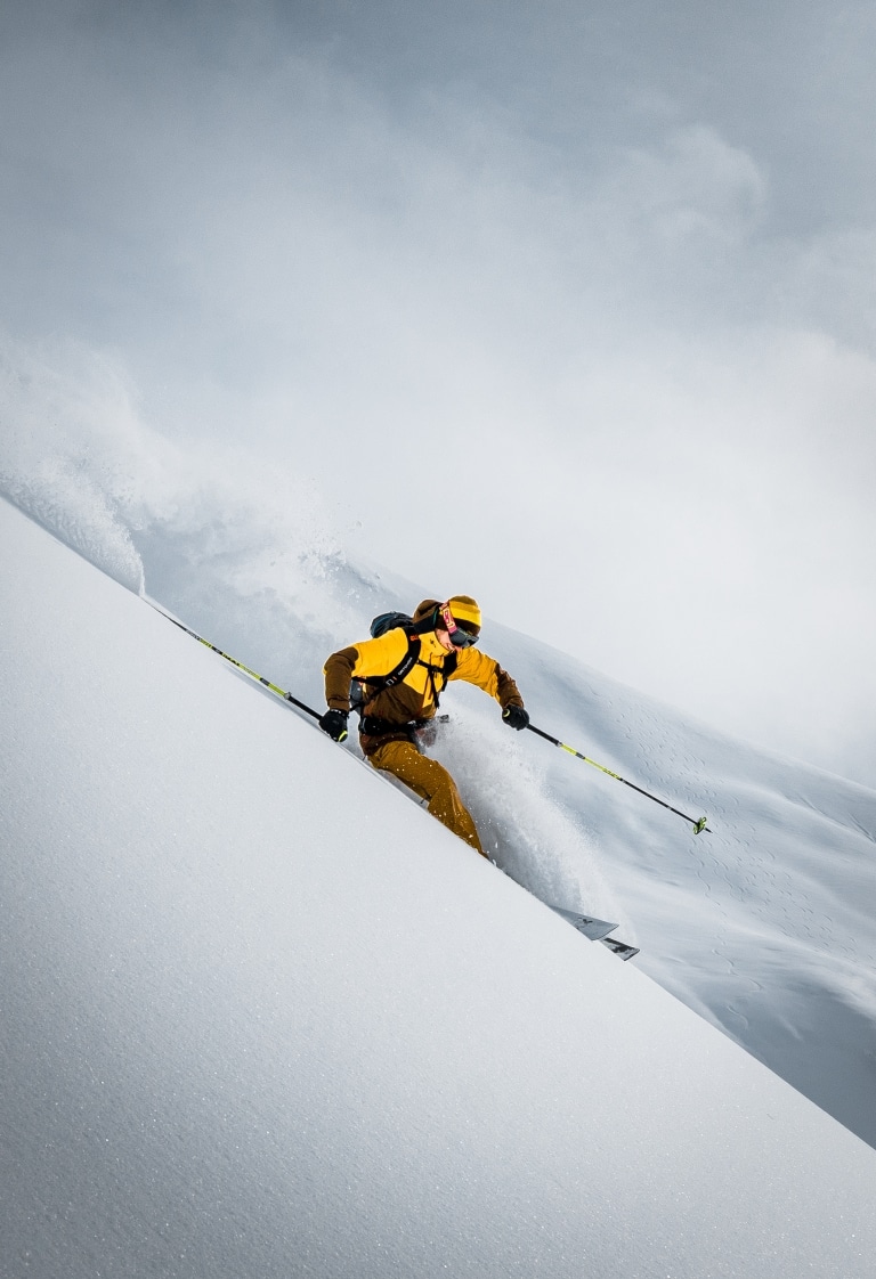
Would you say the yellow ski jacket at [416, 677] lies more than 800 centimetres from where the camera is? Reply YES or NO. NO
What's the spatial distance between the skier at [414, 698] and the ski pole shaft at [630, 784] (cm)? Approximately 140.0 centimetres
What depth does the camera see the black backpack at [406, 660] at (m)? Approximately 3.495 metres
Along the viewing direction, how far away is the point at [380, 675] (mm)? Approximately 3490 millimetres
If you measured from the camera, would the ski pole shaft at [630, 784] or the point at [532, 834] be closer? The point at [532, 834]
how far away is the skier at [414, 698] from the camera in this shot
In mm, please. Approximately 3566 millimetres
